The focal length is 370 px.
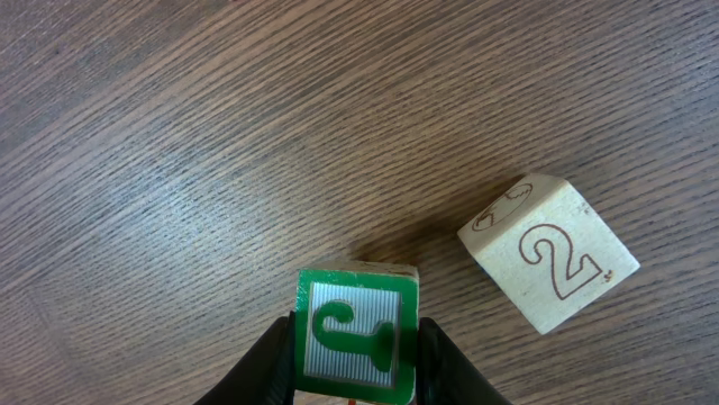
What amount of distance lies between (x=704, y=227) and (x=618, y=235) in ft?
0.082

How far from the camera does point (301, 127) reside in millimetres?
127

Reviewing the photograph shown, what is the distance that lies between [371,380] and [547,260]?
0.053 metres

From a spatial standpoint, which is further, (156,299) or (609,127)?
(156,299)

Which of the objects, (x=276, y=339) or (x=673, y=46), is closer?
(x=276, y=339)

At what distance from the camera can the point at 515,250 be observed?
93mm

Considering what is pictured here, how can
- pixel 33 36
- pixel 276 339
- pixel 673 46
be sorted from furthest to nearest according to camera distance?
pixel 33 36, pixel 673 46, pixel 276 339

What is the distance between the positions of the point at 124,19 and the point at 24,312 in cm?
12.9

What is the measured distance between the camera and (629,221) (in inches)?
4.56

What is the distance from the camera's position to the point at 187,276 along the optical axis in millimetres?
141

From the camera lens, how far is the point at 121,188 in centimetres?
14.0

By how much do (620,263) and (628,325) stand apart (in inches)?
1.83

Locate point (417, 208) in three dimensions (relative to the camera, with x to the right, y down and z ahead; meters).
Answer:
(0.021, 0.002, 0.125)

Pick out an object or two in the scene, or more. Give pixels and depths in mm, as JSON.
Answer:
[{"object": "green cube", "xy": [357, 327], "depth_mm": 84}]

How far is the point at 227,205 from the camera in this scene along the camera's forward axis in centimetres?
13.5

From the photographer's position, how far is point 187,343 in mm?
145

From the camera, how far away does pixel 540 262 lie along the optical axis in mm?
93

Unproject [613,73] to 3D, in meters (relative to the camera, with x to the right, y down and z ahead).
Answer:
(0.080, -0.039, 0.111)
